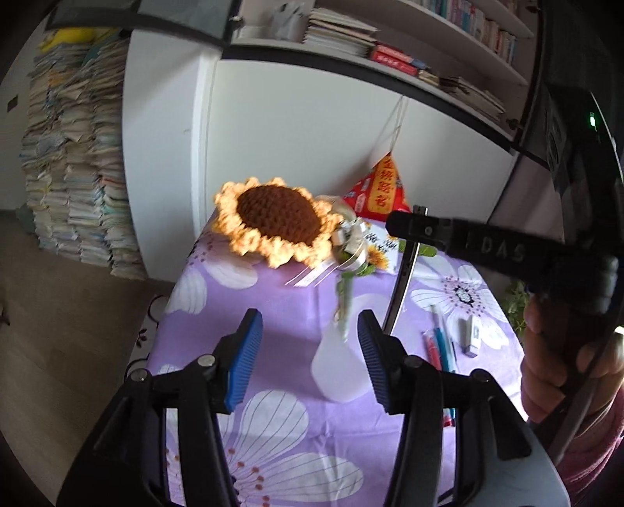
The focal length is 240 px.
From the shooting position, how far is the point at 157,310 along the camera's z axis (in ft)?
2.501

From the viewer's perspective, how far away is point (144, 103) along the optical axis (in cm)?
39.8

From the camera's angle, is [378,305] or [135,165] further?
[135,165]

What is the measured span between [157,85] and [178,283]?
1.653 ft

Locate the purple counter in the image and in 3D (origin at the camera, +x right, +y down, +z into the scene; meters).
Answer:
[273, 296], at (-0.051, 0.054, 0.301)

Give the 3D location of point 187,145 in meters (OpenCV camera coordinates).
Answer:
(-0.320, -0.276, 0.499)

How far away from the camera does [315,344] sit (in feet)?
0.851

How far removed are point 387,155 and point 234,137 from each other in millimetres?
413

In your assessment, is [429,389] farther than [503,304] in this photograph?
No

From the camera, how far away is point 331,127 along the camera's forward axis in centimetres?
56.7

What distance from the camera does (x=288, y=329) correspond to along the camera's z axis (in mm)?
268

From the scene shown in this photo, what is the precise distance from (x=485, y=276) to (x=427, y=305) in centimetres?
72.9

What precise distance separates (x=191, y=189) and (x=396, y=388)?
66.5 cm

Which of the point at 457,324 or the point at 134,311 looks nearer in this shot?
the point at 457,324

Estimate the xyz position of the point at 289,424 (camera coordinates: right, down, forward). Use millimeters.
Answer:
(-22, 157, 180)

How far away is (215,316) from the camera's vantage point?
0.256 m

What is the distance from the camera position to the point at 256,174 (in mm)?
636

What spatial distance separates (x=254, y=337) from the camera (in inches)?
4.16
